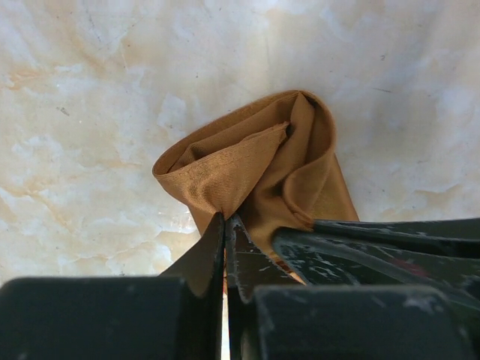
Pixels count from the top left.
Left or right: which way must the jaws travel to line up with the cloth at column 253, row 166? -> right
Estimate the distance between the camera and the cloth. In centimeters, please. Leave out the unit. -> 13.9
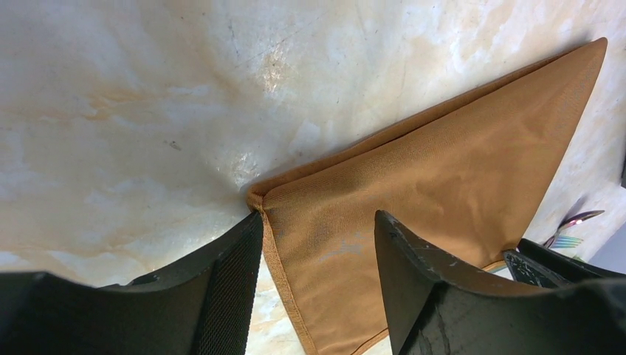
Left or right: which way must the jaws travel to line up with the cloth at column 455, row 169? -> right
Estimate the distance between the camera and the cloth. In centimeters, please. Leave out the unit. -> 20.6
